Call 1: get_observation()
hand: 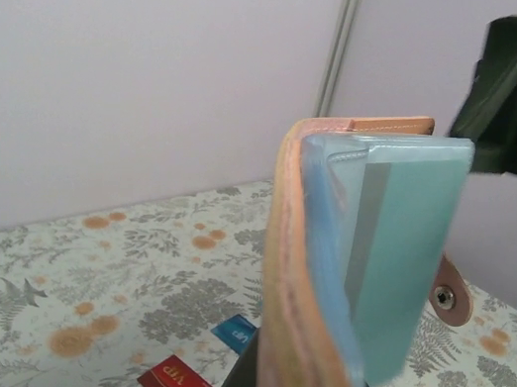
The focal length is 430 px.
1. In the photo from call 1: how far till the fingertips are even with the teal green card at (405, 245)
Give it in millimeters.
35
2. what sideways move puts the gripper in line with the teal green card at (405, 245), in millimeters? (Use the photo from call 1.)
right: 32
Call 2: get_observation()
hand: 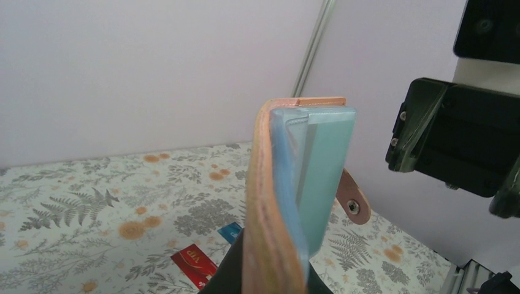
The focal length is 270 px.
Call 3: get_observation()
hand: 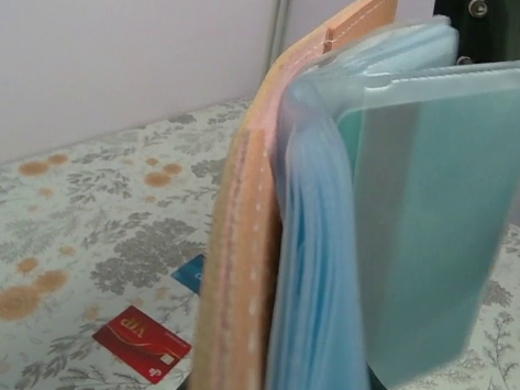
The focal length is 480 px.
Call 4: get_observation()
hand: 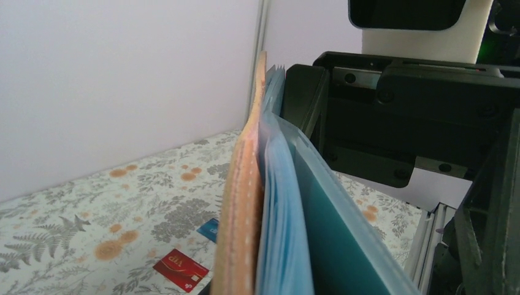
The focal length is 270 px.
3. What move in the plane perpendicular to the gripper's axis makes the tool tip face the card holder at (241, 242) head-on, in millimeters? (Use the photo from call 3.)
left: 6 / up: 31
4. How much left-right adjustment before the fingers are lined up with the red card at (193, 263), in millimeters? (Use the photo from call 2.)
left: 123
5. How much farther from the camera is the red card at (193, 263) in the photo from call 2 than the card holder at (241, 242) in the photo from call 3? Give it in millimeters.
393
